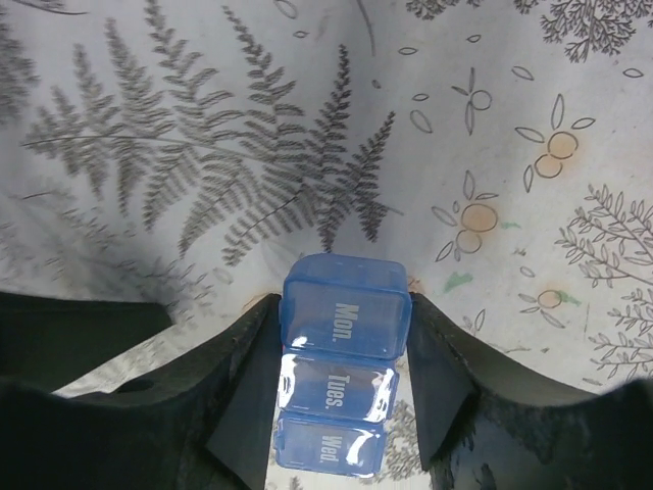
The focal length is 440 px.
Q: delta depth pixel 178,297 vs pixel 432,170?
A: 48 millimetres
Q: What distance is there between pixel 178,297 and pixel 252,22?
A: 122 millimetres
Q: does pixel 143,330 exceed 80 millimetres in distance from the camera
A: yes
Q: Need depth of pixel 15,156 from the camera.
A: 199 millimetres
Q: How far into the scene is pixel 117,326, counting from the camera?
A: 193 millimetres
Q: distance from camera to pixel 252,22?
A: 155 millimetres
Q: How far is it from pixel 117,326 over to pixel 15,156?
A: 88 millimetres
